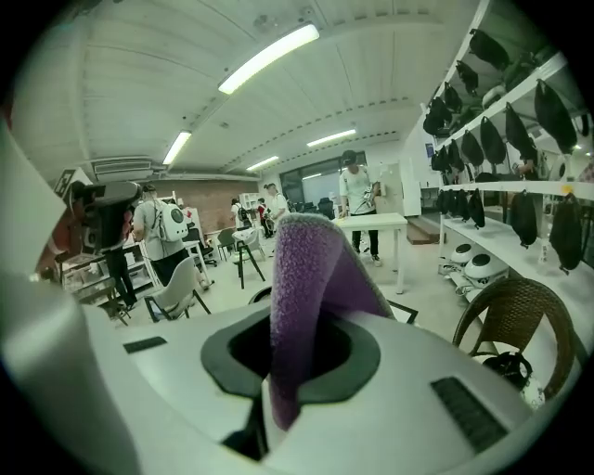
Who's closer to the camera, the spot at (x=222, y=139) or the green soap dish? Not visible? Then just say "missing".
missing
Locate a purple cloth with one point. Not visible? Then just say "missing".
(x=302, y=288)
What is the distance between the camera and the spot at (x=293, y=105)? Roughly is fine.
7ft
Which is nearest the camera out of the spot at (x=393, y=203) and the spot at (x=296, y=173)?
the spot at (x=393, y=203)
